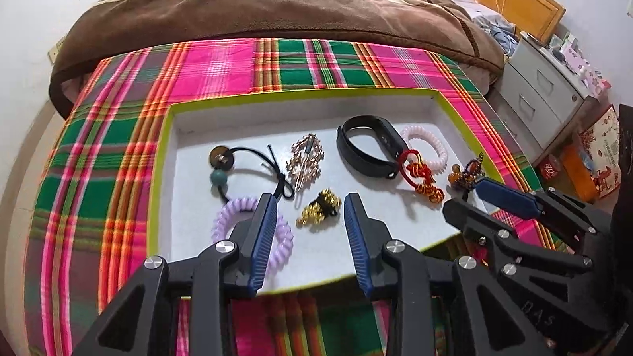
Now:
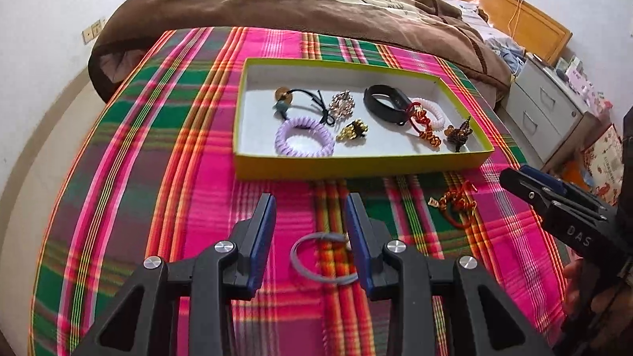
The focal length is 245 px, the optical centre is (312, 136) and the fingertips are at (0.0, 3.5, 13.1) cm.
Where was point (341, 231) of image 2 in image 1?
out of view
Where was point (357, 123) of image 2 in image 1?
[326, 197]
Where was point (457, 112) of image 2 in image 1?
[462, 139]
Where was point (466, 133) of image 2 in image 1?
[479, 179]
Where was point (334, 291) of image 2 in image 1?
out of view
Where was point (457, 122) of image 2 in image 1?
[463, 154]
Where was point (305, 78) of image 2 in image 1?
[255, 119]
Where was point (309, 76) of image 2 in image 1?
[261, 116]
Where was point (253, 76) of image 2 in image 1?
[184, 126]
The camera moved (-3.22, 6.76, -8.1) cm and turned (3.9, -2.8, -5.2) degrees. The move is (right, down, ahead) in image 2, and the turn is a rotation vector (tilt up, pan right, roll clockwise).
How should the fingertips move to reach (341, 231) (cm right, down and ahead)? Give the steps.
Match in image 1: out of view, so can't triangulate
Estimated depth ≈ 17.7 cm
Right of the camera ≈ 2.3 cm
Down from the camera ≈ 7.2 cm
From the fingertips = (right, down, depth) − fingertips = (2.3, 7.2, 17.7) − (0.0, 3.5, 13.1) = (2.3, 3.7, 4.6) cm
If I closed now, would that point be between the fingertips? no
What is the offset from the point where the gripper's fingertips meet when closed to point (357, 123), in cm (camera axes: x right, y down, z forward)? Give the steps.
Match in image 1: (326, 197)
Lens distortion: small
Without the rotation = (326, 197) rotated by (-3.9, 2.8, 5.2) degrees = (332, 217)
Parallax in y = 217 − 123 = 94 px
Pixels from centre = 217 − 136 = 81 px
Depth = (focal length × move down − pixels from centre × move ahead) ÷ parallax = (245 × 6.76 − 81 × (-8.1)) ÷ 94 = (1656.2 − (-656.1)) ÷ 94 = 2312.3 ÷ 94 = 24.6 cm
Right of the camera ≈ 4.7 cm
Down from the camera ≈ -1.3 cm
From the fingertips = (right, down, depth) − fingertips = (4.7, -1.3, 24.6) − (0.0, 3.5, 13.1) = (4.7, -4.8, 11.5) cm
If I closed now, would that point be between the fingertips? no
